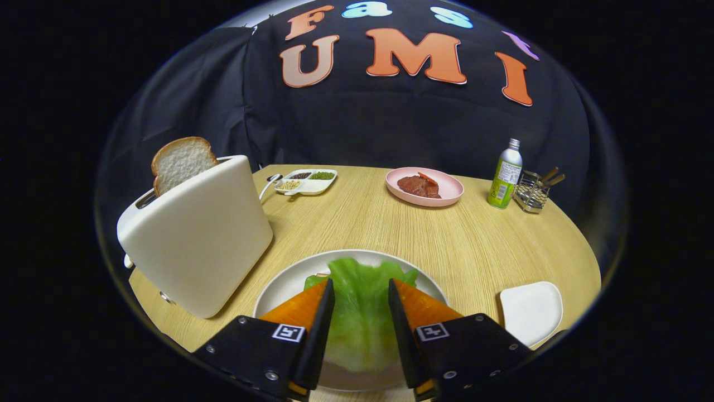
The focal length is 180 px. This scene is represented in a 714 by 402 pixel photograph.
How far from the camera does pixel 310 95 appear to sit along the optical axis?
25.14 inches

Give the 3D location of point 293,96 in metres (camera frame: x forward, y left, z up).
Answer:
(0.658, 0.322, 0.602)

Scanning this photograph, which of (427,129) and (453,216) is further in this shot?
(427,129)

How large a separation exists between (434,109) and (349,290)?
2.280 feet

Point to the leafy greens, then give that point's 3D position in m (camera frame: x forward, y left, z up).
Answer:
[359, 312], at (0.145, 0.002, -0.112)

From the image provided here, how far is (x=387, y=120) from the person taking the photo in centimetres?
62.3

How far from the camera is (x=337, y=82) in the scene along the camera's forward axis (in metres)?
0.572

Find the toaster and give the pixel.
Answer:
(201, 239)

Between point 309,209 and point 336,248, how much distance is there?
0.152 metres

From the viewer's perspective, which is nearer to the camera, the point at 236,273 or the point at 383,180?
the point at 236,273

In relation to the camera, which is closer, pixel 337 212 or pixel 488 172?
pixel 337 212

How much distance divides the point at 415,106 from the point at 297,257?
0.668 meters

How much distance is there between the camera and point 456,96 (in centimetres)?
47.8

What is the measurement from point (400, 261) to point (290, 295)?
141 millimetres

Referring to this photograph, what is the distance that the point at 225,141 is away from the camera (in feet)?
2.192

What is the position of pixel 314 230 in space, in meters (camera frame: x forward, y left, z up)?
(0.325, 0.087, -0.046)

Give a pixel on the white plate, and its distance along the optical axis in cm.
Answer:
(279, 287), 17.8 cm

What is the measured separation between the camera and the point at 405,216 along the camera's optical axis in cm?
36.9

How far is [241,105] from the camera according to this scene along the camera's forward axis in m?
0.654

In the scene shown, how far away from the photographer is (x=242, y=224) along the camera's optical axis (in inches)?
7.81
